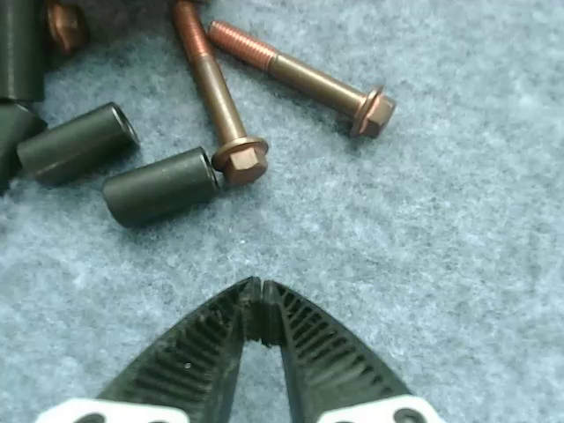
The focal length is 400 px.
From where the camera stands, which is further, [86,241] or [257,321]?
[86,241]

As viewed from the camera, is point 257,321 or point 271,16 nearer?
point 257,321

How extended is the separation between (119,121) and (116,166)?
20mm

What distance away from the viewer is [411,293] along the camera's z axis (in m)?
0.139

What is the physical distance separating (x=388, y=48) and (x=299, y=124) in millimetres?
47

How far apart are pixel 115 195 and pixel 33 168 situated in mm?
28

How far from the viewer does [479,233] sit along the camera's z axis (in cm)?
14.3

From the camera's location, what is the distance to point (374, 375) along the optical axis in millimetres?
86

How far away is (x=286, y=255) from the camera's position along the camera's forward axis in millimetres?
140

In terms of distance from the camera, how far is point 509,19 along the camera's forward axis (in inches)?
6.21

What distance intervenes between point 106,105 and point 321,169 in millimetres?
77

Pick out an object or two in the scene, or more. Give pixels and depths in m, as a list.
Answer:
- bolt (216,88): 0.142 m
- sleeve (160,185): 0.129 m

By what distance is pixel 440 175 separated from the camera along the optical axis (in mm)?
146

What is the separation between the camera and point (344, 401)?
3.10 inches

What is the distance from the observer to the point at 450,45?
15.5cm

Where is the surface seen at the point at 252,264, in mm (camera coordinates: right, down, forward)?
(-14, 19, 139)

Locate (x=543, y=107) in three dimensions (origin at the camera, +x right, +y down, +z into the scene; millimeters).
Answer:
(96, -40, 152)
